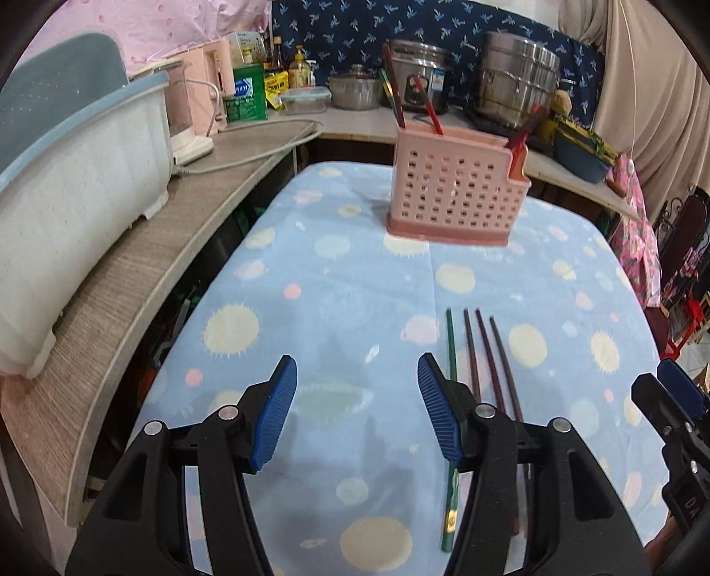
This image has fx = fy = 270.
The depth of the surface at (437,474) is 17.4 cm.
Along the camera's viewing axis, the surface at (181,101) is 38.2 cm out.
Out of the surface at (324,208) and the surface at (160,203), closest to the camera is the surface at (160,203).
Comparing how far the surface at (454,329) and the surface at (461,227) are from the camera, the nearer is the surface at (454,329).
From the look of it, the surface at (388,211) is 40.3 cm from the camera.
